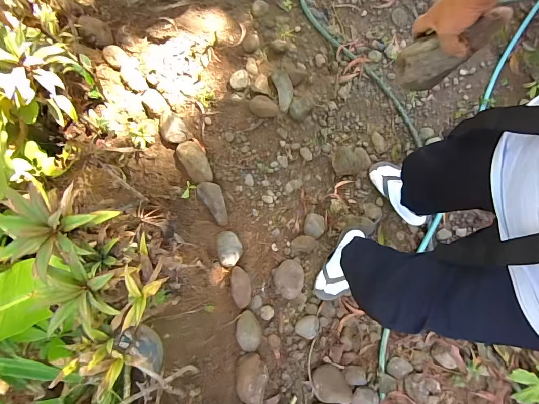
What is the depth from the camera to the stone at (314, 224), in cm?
109.1
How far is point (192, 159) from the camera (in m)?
1.10
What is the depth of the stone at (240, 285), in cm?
101.3
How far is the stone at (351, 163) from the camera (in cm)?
115.5
